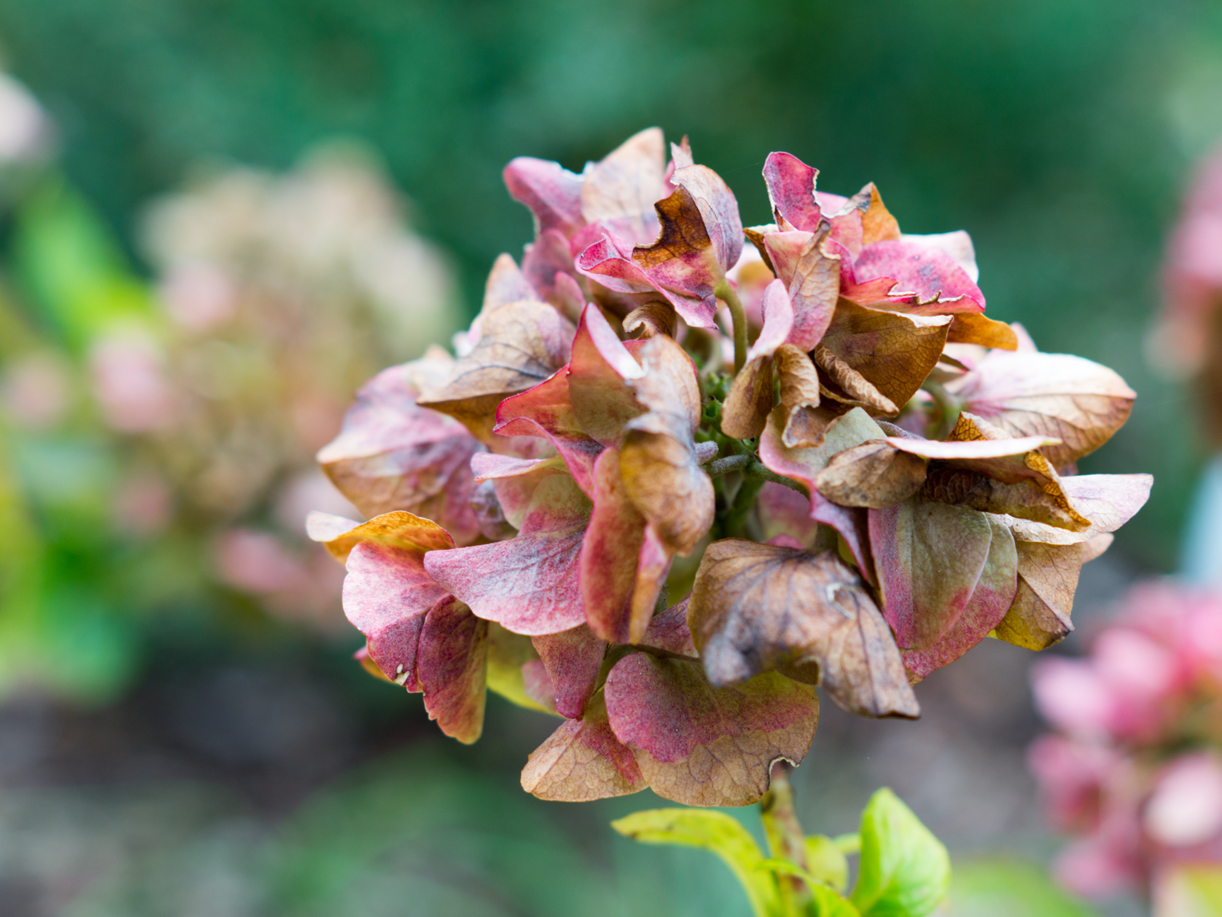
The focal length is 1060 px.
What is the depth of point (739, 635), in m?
0.132
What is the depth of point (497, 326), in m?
0.158
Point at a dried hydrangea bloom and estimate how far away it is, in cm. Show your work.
Pixel: (716, 477)
Edge pixels: (318, 539), (1126, 408)
Size in the image = sqrt((1126 - 318)^2 + (539 - 408)^2) = 819 px
True size: about 11.2 cm
Distance = focal length * true size / size in the image = 1060 * 11.2 / 819 = 14.5 cm
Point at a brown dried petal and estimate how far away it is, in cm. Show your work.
Pixel: (796, 627)
Edge pixels: (699, 576), (918, 704)
Size in the image = sqrt((918 - 699)^2 + (704 - 576)^2) = 254 px
True size: about 3.2 cm
Distance = focal length * true size / size in the image = 1060 * 3.2 / 254 = 13.4 cm
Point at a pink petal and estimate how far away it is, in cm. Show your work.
Pixel: (709, 729)
Edge pixels: (609, 709), (808, 746)
Size in the image = sqrt((808 - 609)^2 + (746 - 709)^2) = 202 px
True size: about 2.7 cm
Distance = focal length * true size / size in the image = 1060 * 2.7 / 202 = 14.2 cm
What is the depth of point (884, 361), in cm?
14.8
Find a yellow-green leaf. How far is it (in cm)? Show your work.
Pixel: (898, 862)
Edge pixels: (884, 789), (909, 916)
Size in the image = sqrt((909 - 884)^2 + (916 - 789)^2) = 129 px
True size: about 2.0 cm
Distance = focal length * true size / size in the image = 1060 * 2.0 / 129 = 16.4 cm
